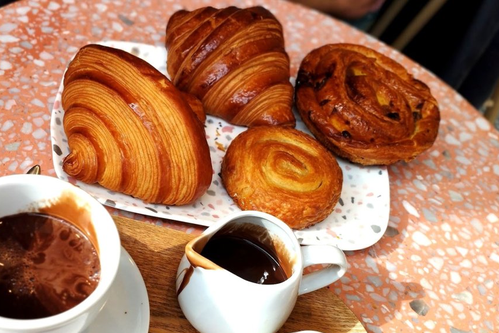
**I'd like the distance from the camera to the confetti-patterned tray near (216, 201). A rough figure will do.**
About 54 centimeters

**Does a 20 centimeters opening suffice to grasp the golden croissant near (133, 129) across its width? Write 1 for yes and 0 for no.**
1

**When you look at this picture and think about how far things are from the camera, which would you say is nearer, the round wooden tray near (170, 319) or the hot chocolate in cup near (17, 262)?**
The hot chocolate in cup

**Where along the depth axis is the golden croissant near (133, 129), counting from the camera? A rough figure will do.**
About 50 centimeters

